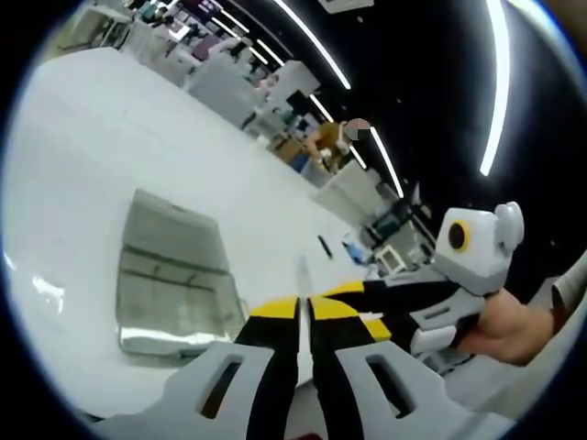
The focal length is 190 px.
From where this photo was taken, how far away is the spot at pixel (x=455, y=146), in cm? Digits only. 253
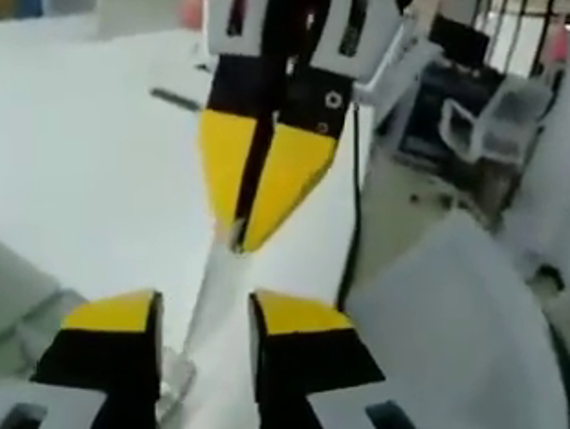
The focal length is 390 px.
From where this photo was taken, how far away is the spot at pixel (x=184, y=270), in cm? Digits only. 38
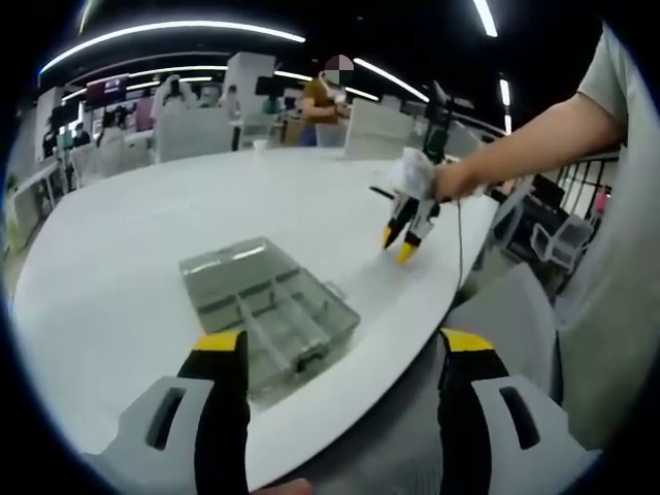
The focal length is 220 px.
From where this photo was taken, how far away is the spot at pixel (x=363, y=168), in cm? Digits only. 111
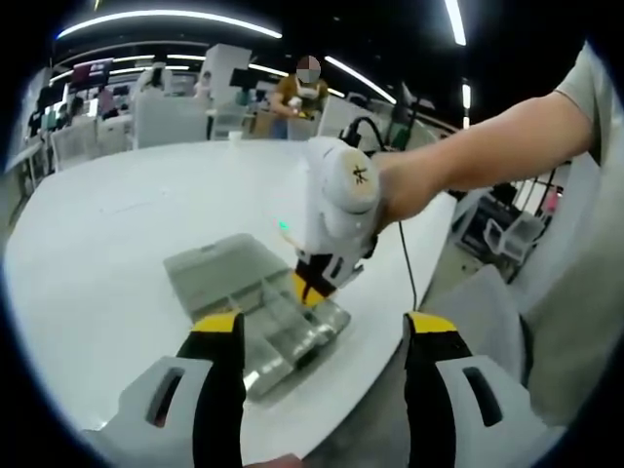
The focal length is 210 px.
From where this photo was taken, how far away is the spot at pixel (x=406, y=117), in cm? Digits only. 185
